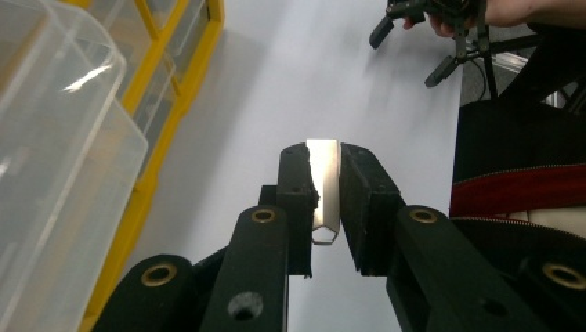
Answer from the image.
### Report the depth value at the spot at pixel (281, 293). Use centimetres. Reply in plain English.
Seen from the camera, the spot at pixel (281, 293) lies at a depth of 5.3 centimetres.

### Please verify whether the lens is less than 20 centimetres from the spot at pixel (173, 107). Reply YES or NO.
NO

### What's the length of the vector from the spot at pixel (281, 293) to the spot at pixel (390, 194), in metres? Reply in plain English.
The estimated distance from the spot at pixel (390, 194) to the spot at pixel (281, 293) is 0.040 metres.

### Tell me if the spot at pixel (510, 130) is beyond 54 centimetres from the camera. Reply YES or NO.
NO

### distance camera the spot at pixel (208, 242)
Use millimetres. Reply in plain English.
The spot at pixel (208, 242) sits 339 millimetres from the camera.

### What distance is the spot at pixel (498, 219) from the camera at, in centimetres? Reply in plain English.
From where the picture was taken, the spot at pixel (498, 219) is about 36.1 centimetres away.

